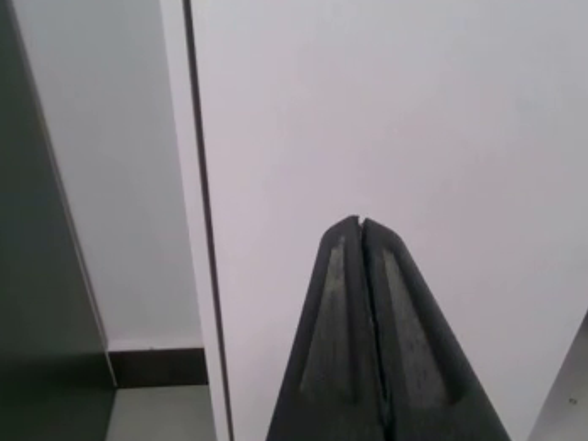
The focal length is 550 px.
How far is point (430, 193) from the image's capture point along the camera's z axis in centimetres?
31.3

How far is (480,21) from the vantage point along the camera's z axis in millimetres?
264

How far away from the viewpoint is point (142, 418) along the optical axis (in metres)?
0.728

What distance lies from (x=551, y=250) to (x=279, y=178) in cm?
17.6

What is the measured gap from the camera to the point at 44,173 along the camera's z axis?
568mm

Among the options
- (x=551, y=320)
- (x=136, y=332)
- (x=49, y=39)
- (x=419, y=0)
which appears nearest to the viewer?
(x=419, y=0)

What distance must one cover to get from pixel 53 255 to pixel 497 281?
0.442 m

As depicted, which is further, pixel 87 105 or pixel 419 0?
pixel 87 105

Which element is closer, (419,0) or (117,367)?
(419,0)

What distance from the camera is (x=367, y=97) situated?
281mm

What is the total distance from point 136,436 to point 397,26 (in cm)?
63.3

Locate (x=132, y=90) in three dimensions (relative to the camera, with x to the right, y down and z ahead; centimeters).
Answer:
(-15.7, -12.6, 55.7)

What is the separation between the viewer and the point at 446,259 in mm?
338

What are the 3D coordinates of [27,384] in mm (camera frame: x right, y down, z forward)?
(-244, 151, 504)

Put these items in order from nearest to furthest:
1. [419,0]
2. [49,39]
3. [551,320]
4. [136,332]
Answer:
[419,0] < [551,320] < [49,39] < [136,332]

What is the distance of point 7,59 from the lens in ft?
1.630

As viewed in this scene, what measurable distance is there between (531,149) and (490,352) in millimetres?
157

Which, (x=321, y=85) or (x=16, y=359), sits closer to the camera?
(x=321, y=85)

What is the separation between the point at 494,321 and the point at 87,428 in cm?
50.2

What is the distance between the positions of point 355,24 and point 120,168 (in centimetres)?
40.1

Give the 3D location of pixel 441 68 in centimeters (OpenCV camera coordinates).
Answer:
(7.3, -7.4, 27.5)

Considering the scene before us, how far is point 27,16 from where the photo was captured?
1.695ft

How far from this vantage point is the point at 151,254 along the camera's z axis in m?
0.663
